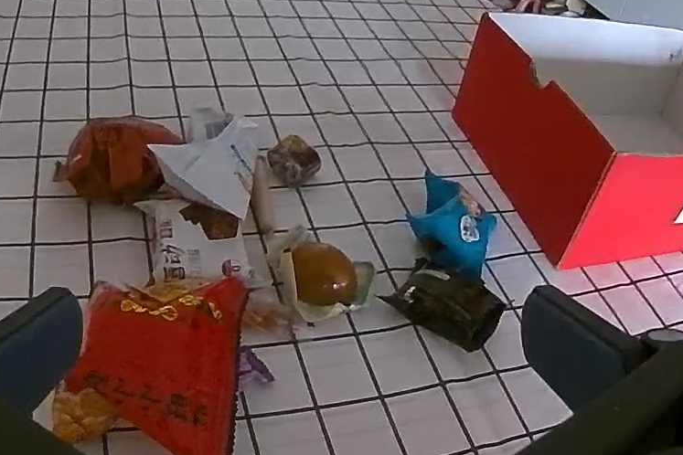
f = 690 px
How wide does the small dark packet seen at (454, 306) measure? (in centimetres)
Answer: about 3.9 cm
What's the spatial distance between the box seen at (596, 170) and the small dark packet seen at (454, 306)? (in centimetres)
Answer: about 13.5 cm
